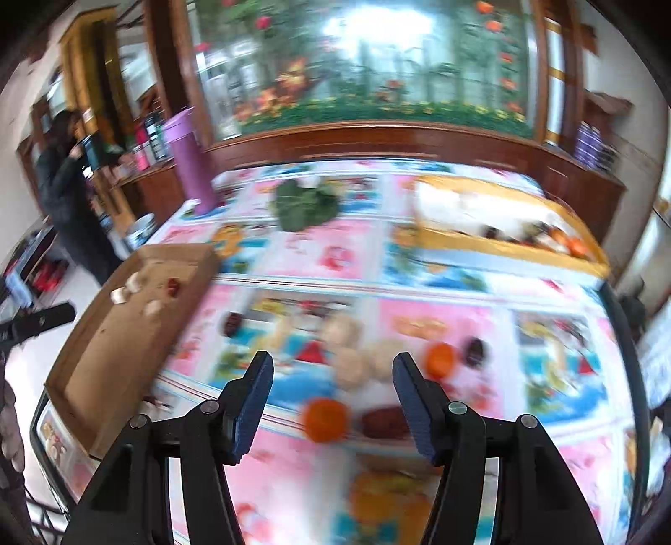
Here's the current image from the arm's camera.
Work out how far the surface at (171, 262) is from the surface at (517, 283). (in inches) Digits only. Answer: 19.4
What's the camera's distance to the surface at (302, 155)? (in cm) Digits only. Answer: 117.7
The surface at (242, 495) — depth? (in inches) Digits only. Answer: 5.6
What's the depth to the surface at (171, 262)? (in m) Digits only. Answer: 0.357
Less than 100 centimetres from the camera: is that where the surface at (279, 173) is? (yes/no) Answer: yes
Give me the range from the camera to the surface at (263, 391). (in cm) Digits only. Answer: 9.4
